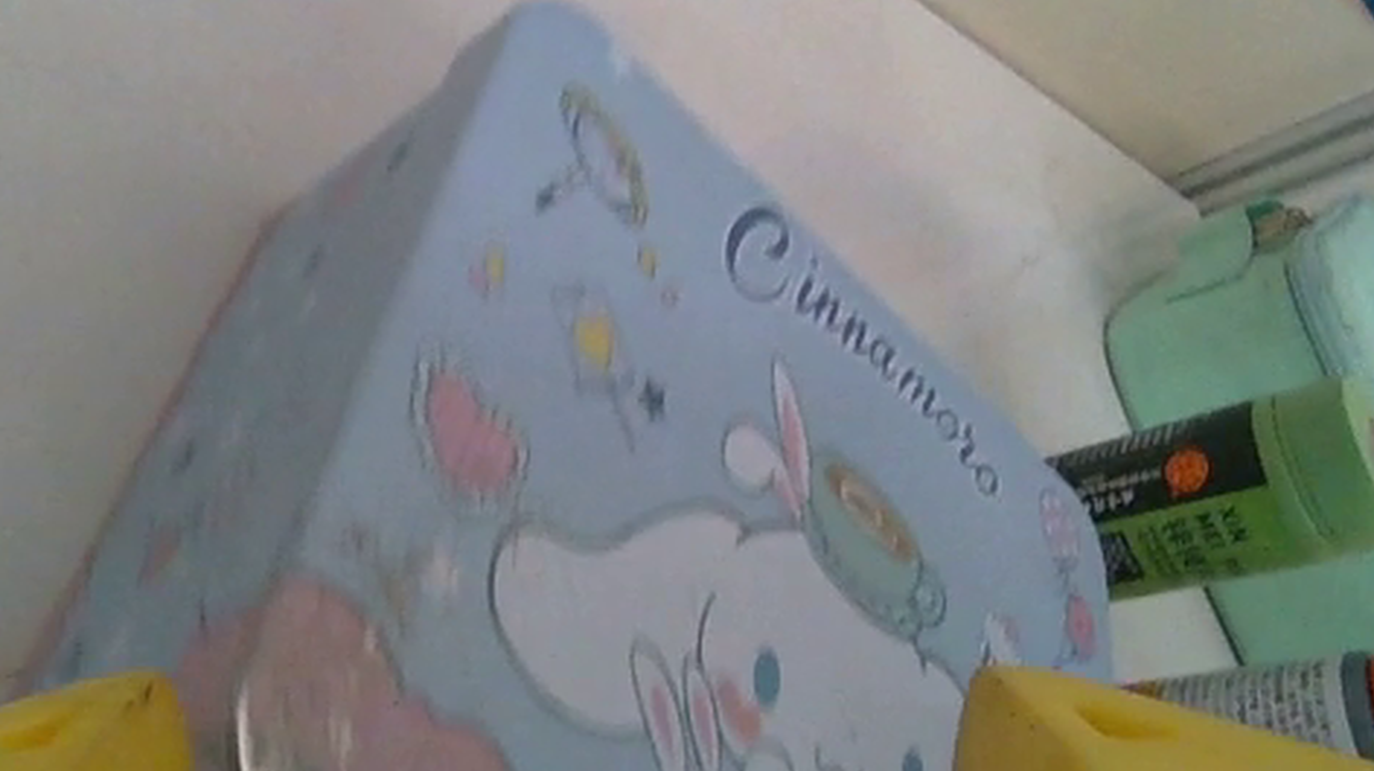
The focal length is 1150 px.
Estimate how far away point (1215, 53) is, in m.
0.621
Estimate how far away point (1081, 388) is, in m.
0.476
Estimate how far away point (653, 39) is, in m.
0.341
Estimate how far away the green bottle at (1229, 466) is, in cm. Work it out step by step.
Actual size ≈ 4.7 cm
Edge pixels: (1214, 410), (1258, 570)
Size in the image = √((1258 - 1214)² + (570 - 410)²) = 166 px
Depth = focal length × actual size / size in the image = 1150 × 4.7 / 166 = 32.6 cm
